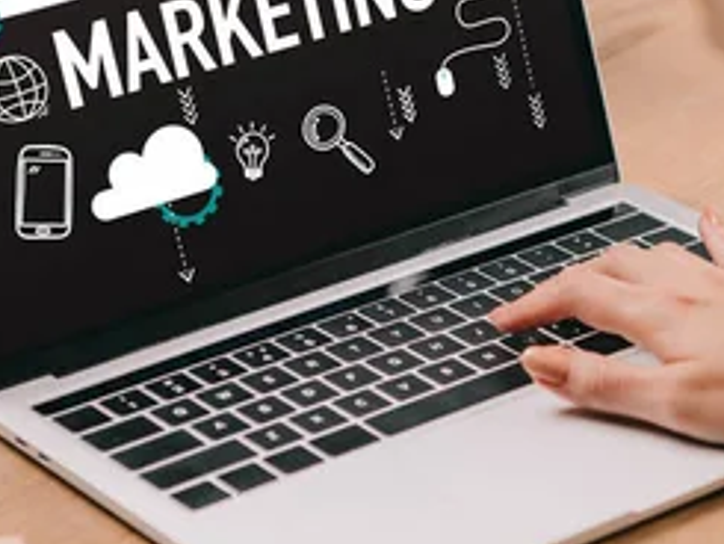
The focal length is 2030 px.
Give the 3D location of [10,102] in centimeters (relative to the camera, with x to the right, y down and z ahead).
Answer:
(-17, -8, 99)

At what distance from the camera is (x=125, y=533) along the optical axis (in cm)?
89

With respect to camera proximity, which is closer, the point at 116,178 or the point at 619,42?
the point at 116,178

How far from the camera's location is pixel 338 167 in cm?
106

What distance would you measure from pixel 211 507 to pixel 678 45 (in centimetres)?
60

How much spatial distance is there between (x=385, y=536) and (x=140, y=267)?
0.75 ft

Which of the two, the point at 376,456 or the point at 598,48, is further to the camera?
the point at 598,48

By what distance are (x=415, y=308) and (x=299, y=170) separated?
0.31ft

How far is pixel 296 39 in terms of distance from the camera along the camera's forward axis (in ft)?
3.47

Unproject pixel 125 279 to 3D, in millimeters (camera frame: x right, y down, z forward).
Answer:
(-116, 4, 1007)

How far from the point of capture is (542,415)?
0.93 meters

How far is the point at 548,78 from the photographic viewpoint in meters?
1.12

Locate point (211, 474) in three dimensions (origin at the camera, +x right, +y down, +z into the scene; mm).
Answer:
(-67, 90, 904)

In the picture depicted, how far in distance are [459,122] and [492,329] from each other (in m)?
0.14

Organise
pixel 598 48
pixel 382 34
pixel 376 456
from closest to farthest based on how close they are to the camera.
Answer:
pixel 376 456 → pixel 382 34 → pixel 598 48

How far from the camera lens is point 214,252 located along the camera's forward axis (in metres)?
1.03

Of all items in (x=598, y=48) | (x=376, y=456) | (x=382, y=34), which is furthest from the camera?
(x=598, y=48)

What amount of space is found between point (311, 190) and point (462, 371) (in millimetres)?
143

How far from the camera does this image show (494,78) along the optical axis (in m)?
1.11

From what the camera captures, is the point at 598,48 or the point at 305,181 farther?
the point at 598,48

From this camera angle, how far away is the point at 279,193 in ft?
3.43

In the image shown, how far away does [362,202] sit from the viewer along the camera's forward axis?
1.06 metres

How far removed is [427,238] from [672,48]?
352mm
